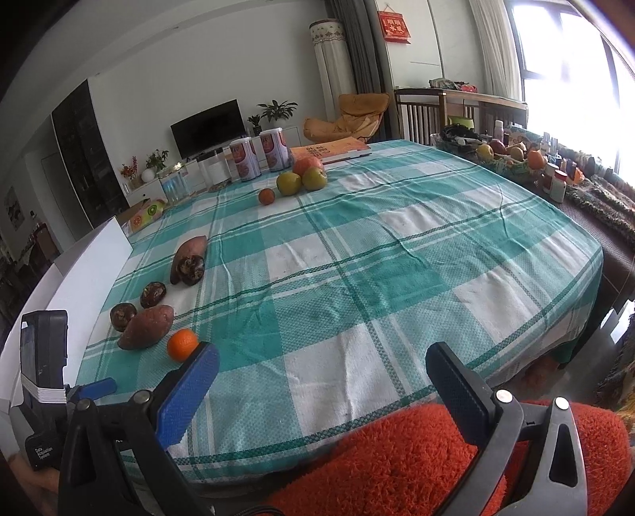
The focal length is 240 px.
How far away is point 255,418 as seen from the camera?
0.520 feet

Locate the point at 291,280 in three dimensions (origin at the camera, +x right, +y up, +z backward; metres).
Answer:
(-0.033, -0.009, -0.270)

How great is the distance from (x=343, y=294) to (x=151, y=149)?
3.298m

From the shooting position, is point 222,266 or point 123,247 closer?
point 222,266

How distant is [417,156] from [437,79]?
2091mm

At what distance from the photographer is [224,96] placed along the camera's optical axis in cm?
215.6

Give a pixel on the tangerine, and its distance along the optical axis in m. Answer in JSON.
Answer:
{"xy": [181, 344], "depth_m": 0.194}

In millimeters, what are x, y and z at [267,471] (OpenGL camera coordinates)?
(-39, -144, -131)

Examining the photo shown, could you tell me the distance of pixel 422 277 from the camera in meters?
0.237

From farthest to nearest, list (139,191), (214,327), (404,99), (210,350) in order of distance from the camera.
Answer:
(139,191)
(404,99)
(214,327)
(210,350)

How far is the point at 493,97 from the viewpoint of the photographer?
135.7 centimetres

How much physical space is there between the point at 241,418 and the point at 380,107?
2467 mm

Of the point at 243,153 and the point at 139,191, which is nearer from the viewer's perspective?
the point at 243,153

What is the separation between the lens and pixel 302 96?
239.0 cm

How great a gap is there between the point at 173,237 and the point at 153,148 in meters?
2.901

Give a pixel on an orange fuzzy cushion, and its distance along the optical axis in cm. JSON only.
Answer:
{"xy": [397, 464], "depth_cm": 9.1}

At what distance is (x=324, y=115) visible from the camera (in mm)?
2588

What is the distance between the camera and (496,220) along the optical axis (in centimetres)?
28.7

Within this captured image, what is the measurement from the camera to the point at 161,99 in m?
1.909
